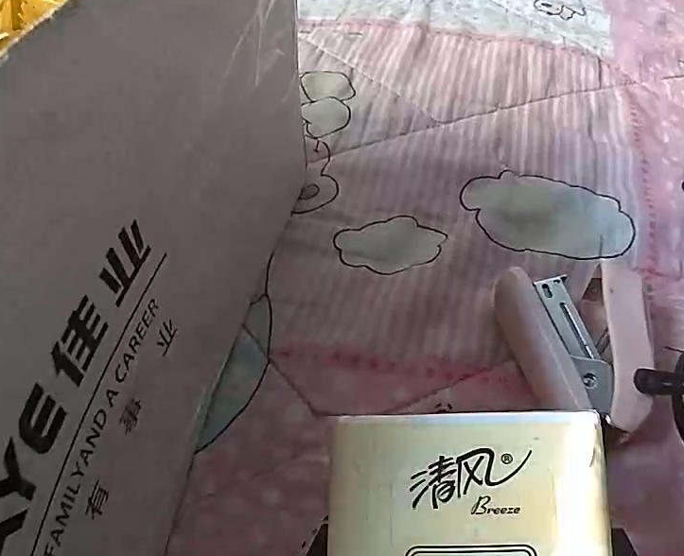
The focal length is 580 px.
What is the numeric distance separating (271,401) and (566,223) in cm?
12.6

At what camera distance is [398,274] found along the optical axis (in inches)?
7.84

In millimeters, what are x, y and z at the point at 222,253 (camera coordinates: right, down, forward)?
(-34, -8, 165)

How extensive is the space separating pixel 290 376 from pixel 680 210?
0.557ft

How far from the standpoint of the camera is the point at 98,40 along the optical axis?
93 mm

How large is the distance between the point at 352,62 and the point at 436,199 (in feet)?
0.375

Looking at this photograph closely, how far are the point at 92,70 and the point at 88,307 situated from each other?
0.143ft

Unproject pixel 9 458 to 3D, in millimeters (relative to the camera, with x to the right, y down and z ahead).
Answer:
(-58, 26, 84)

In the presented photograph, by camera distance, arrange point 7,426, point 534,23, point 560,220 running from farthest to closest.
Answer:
point 534,23, point 560,220, point 7,426

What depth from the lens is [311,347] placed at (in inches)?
7.24

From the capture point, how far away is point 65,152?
0.092m

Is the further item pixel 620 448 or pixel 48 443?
pixel 620 448

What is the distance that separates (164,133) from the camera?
12.1cm

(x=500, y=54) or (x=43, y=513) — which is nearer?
(x=43, y=513)

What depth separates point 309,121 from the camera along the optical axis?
0.260 m

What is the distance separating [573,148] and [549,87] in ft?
0.173

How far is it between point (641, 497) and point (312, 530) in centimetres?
9.5

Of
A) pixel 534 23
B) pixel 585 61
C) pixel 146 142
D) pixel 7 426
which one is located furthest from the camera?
pixel 534 23

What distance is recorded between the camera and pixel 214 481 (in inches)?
6.25

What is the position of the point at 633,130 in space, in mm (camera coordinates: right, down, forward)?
(134, -77, 248)

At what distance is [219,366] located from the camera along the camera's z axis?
17.4cm

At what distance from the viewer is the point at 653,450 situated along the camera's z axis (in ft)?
0.490
